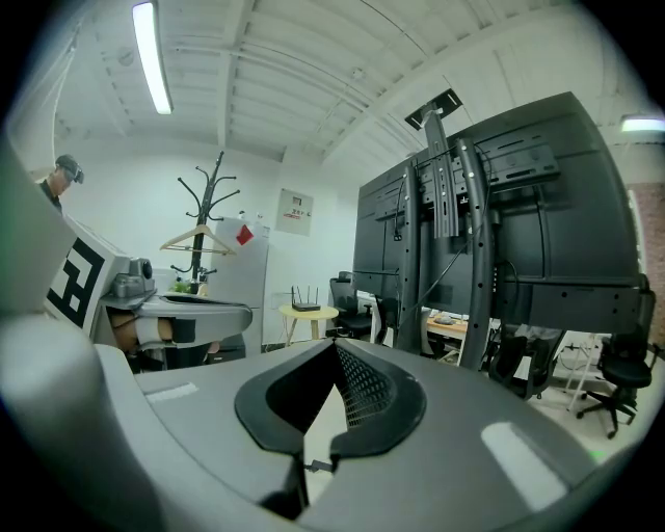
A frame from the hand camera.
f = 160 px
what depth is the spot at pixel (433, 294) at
45.5 cm
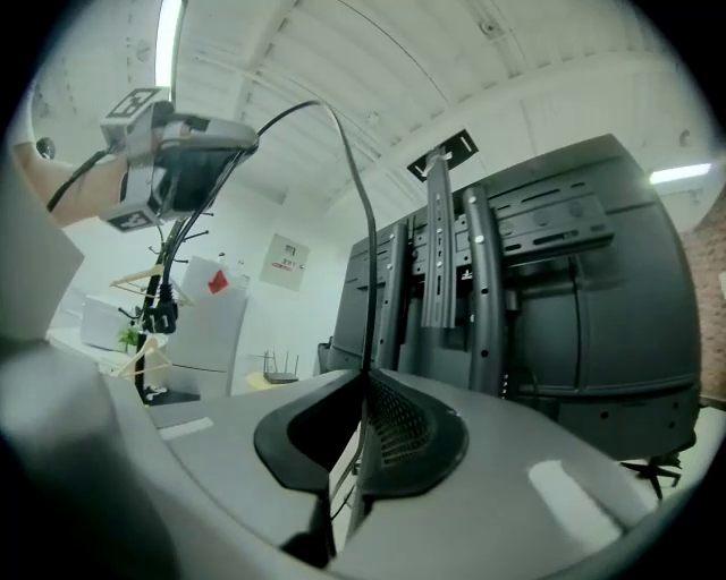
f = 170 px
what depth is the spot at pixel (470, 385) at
20.4 cm
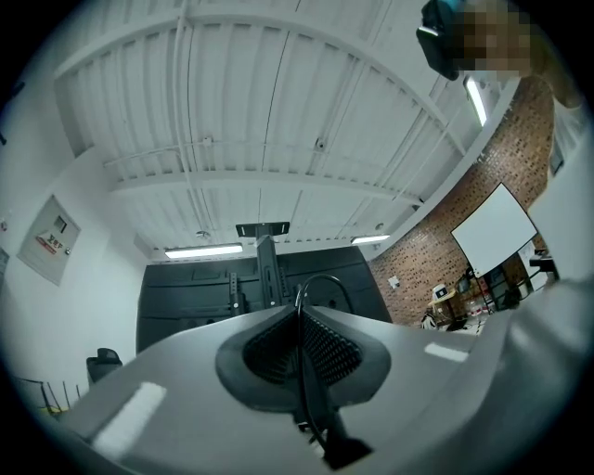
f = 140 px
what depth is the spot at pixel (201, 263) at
58.3 cm
